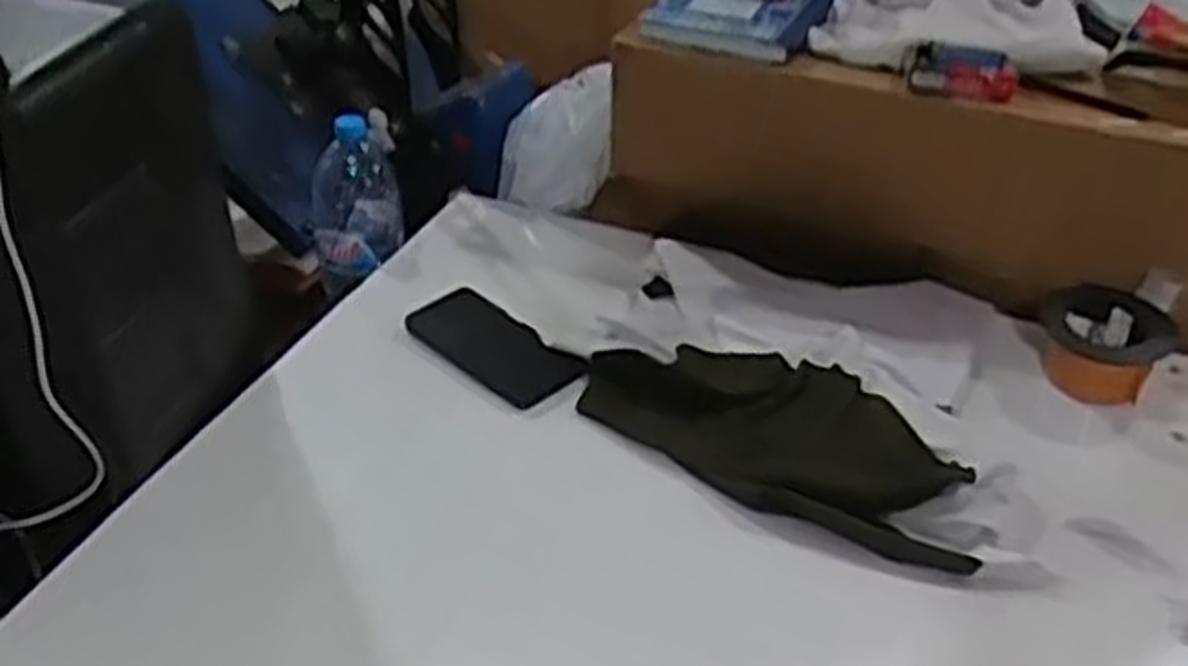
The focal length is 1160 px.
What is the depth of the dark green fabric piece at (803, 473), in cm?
93.3
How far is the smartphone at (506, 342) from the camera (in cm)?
102.9
